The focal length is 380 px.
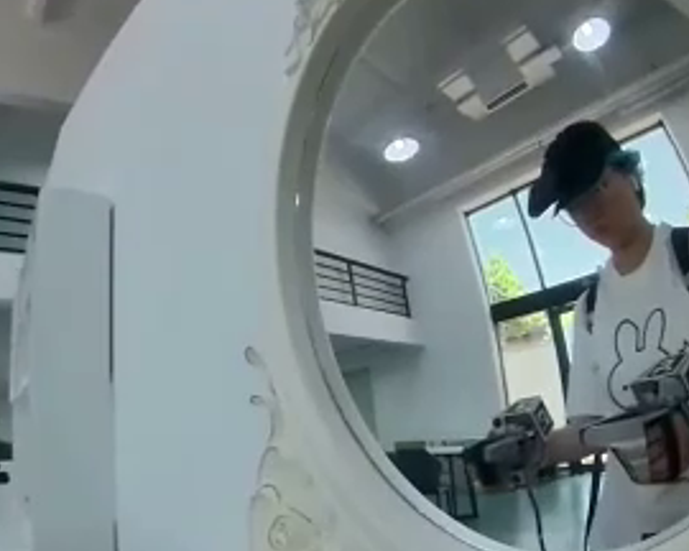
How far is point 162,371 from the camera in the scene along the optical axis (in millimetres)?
689

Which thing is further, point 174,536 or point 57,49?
point 57,49

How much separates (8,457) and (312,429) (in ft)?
7.739

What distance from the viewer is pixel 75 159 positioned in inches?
74.97

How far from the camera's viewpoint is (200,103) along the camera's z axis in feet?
2.437

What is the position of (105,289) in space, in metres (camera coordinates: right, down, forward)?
(-0.715, 0.016, 1.030)

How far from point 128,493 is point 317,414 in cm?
73.3

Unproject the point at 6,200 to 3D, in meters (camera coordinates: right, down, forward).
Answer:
(-3.170, -0.963, 2.860)

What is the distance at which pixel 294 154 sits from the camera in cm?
49.2

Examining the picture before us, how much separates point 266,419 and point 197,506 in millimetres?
248

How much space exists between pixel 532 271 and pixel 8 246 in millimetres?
3971

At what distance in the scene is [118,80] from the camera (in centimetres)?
138.6

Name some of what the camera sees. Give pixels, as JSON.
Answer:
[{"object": "mirror", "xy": [567, 284]}]

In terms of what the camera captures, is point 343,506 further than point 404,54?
No

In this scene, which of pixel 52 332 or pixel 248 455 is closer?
pixel 248 455

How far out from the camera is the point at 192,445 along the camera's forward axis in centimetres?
55.5

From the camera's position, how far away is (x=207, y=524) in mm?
483

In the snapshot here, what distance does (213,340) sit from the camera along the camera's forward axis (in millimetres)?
562
